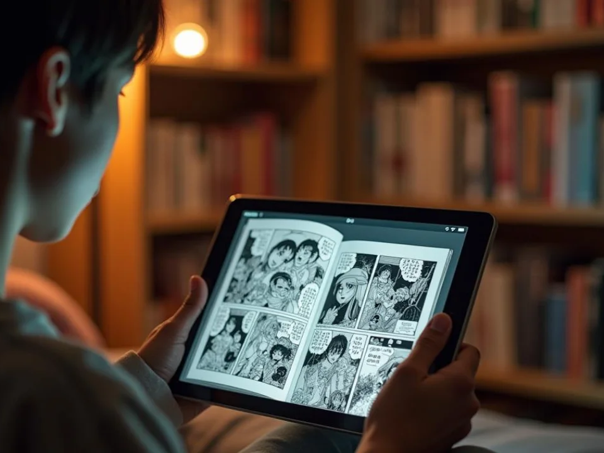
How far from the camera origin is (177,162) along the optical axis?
217cm

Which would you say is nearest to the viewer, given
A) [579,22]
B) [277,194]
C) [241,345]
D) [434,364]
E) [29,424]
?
[29,424]

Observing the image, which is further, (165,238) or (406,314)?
(165,238)

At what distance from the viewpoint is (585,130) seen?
6.71ft

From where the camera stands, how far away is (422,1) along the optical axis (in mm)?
2320

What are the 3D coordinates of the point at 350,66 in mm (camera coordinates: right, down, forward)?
(133, -436, 2426)

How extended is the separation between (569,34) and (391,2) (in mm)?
527

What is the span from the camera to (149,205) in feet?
7.02

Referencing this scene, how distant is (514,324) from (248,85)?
3.39 ft

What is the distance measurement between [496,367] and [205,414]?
1.26 metres

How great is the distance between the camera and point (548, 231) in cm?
243

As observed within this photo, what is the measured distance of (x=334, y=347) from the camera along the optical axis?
2.66 ft

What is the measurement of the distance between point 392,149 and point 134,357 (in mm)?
1597

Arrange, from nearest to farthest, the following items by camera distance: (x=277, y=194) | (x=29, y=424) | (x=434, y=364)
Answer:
(x=29, y=424)
(x=434, y=364)
(x=277, y=194)

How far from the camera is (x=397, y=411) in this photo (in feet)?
2.27

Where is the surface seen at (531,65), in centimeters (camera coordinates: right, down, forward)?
(62, -43, 241)

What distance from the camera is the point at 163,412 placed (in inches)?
34.4

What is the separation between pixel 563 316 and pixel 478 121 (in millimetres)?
518

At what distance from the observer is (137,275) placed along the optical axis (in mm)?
2074

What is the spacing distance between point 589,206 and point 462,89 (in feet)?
1.74

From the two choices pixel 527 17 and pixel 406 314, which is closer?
pixel 406 314

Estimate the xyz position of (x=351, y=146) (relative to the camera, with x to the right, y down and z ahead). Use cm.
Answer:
(14, -22, 244)
